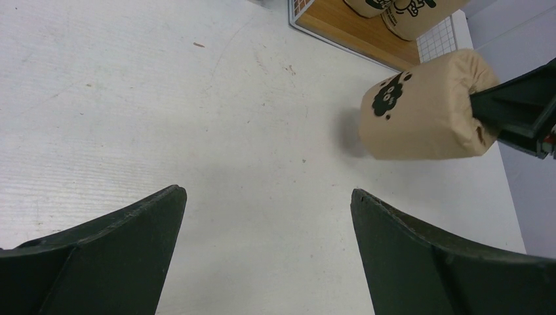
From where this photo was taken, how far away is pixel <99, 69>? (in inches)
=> Approx. 10.4 inches.
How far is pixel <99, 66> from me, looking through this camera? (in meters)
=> Approx. 0.263 meters.
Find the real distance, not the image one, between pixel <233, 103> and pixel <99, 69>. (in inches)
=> Approx. 5.3 inches.
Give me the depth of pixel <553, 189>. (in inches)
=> Approx. 23.4 inches.
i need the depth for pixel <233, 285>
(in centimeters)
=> Approx. 27.7 centimeters.
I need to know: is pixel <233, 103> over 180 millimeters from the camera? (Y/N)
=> Y.
